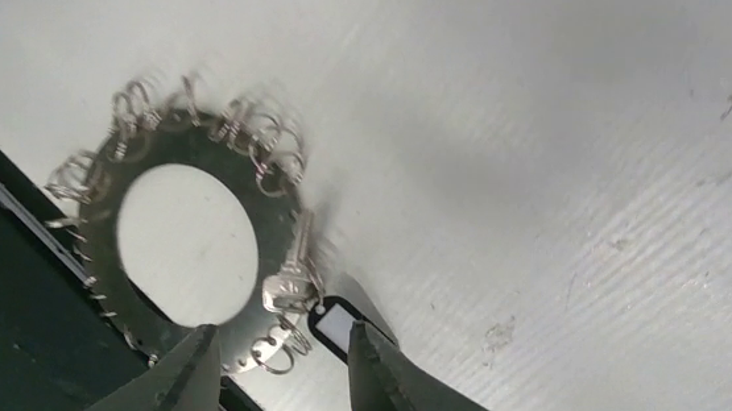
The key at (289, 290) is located 12.6cm from the end effector's fingertips.
